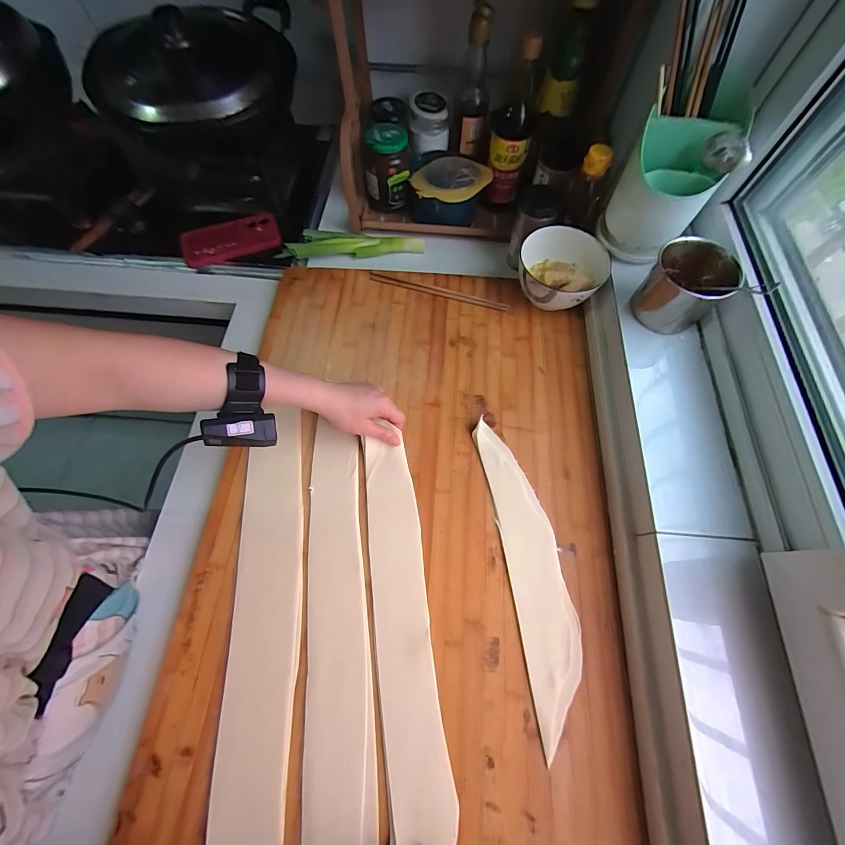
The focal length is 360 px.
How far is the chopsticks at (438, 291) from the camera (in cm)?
58.5
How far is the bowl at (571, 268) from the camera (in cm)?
55.7
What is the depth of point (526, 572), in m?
0.416
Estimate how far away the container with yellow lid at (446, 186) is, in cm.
64.6
